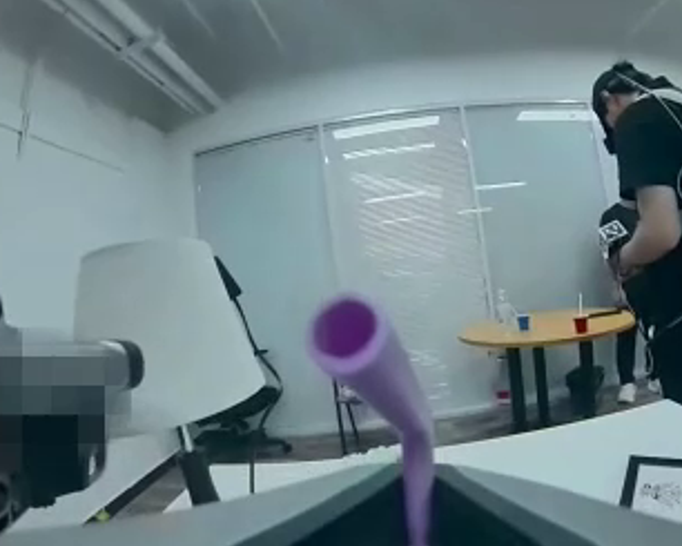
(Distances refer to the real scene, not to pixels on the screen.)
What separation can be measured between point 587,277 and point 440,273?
118.0cm

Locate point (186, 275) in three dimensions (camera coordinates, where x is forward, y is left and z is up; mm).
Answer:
(331, 152, -1)

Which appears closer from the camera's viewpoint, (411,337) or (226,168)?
(411,337)

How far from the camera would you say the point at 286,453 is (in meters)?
2.260

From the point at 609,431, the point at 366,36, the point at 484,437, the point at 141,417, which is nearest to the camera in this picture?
the point at 141,417

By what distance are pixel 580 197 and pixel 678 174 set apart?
210.1cm

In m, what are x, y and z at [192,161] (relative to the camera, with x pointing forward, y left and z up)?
(2.853, 1.278, 0.943)

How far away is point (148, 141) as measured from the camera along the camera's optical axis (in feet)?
8.818

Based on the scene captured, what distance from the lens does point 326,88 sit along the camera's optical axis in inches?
104.86

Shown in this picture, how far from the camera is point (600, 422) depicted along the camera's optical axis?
44.7 centimetres

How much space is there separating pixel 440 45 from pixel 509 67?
60.4cm

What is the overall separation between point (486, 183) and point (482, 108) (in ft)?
2.111

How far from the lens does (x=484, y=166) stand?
2.352m

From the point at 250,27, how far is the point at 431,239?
2423mm

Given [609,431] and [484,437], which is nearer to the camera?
[609,431]

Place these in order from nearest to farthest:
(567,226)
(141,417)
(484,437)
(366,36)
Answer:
(141,417) → (484,437) → (567,226) → (366,36)

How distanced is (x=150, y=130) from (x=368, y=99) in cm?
182.4

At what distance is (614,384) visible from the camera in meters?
1.929

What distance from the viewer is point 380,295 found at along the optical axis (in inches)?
96.94

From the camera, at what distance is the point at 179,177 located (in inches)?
112.74

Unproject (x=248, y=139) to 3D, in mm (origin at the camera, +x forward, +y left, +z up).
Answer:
(2763, 781, 1089)

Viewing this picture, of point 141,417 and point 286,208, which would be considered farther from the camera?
point 286,208

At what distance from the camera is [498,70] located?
237.4 centimetres
